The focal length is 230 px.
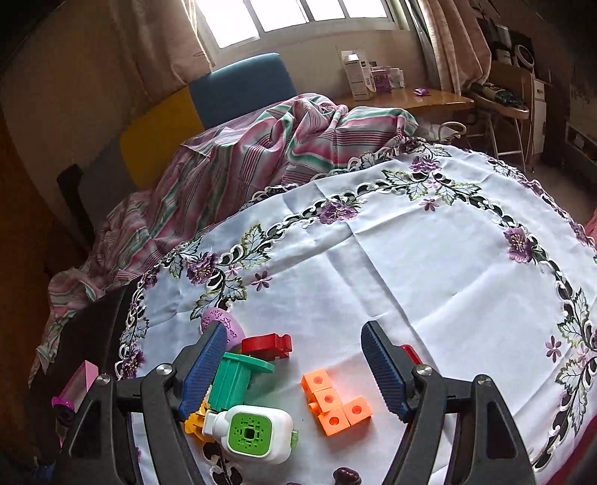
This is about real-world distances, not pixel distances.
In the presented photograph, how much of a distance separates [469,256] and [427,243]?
5.8 cm

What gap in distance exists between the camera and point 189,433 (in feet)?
0.584

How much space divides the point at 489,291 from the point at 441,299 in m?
0.062

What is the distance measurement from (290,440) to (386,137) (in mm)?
511

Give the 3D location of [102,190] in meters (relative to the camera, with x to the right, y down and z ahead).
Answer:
(-0.872, -0.321, 0.743)

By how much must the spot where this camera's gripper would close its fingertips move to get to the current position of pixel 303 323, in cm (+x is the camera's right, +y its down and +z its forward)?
(1.0, 3.1, 11.2)

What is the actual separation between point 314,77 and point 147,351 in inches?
48.67

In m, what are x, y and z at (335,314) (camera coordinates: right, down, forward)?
(0.045, 0.056, 0.235)

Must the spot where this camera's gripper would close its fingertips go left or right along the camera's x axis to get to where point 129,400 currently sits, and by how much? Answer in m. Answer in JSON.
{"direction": "left", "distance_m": 0.060}

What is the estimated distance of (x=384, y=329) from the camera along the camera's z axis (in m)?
0.205

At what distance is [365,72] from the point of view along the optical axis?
2.199ft

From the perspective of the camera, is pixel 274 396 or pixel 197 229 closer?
pixel 274 396

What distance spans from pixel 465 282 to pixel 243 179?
1.470 ft

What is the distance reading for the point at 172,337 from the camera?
0.280m

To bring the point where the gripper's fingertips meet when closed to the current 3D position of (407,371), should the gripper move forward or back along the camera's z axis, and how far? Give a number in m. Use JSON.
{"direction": "back", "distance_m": 0.057}

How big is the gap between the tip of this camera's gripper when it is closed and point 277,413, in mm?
87

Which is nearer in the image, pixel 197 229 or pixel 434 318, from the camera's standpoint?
pixel 434 318

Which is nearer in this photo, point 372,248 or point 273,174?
point 372,248

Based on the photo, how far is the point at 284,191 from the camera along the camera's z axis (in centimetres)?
42.9

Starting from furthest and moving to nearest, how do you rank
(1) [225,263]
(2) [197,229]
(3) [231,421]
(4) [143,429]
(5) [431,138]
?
(5) [431,138] → (2) [197,229] → (1) [225,263] → (4) [143,429] → (3) [231,421]

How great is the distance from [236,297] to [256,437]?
18.8cm

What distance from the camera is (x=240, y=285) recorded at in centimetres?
30.4

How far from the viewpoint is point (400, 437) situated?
131 mm

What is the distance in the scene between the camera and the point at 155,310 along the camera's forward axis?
0.328 m

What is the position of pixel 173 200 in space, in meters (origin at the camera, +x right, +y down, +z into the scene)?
(-0.353, -0.178, 0.595)

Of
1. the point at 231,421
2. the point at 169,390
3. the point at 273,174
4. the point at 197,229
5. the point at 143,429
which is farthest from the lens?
the point at 197,229

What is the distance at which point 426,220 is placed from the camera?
0.273 meters
